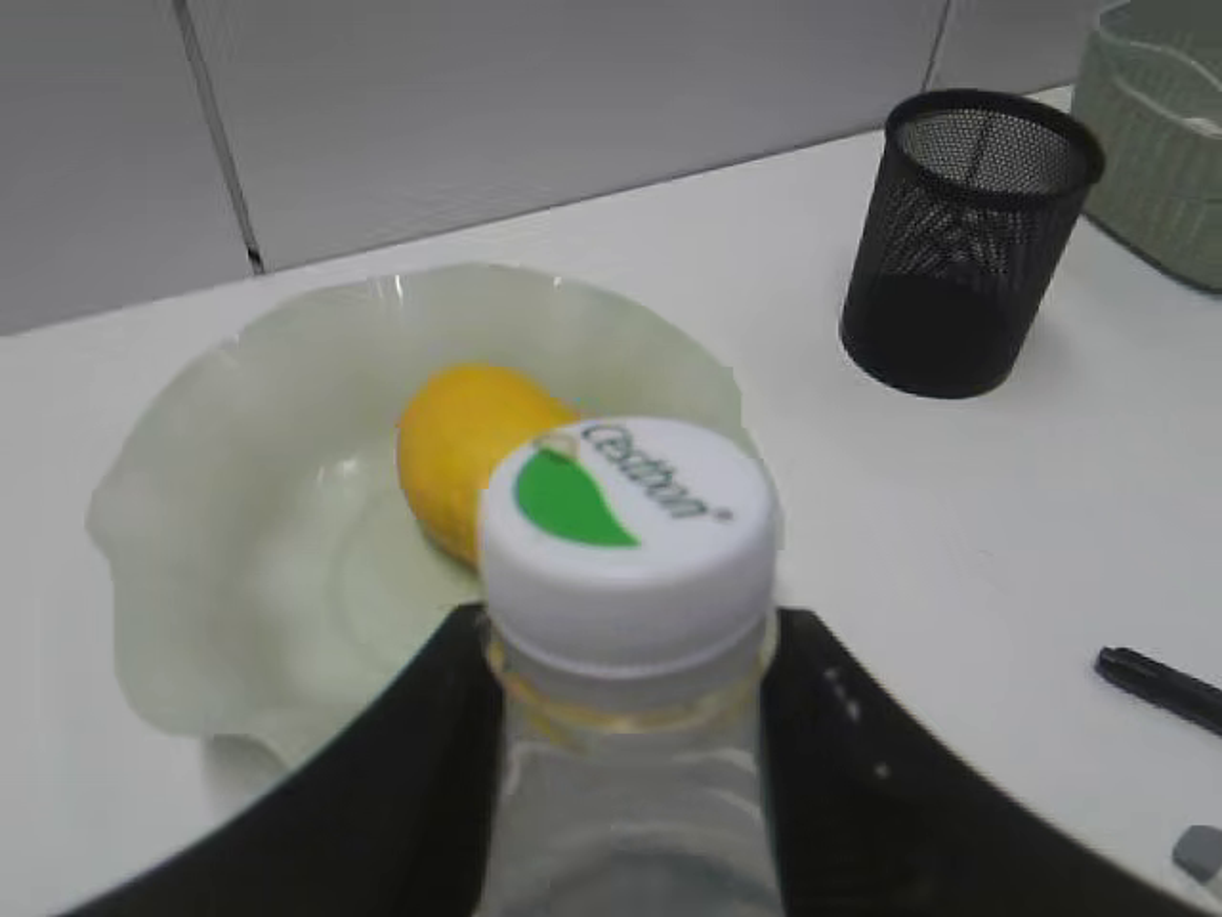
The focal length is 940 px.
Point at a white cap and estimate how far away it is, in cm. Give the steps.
Location: (631, 526)
Opposite edges: (480, 550), (774, 550)
Span in the image = 774 - 480 = 294 px
Physical span ~ 2.9 cm
Distance = focal length * physical span / span in the image = 940 * 2.9 / 294 = 9.3 cm
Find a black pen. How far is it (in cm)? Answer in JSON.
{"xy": [1156, 682], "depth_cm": 30.2}
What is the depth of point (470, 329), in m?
0.368
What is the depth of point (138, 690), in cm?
24.9
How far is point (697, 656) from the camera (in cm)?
9.0
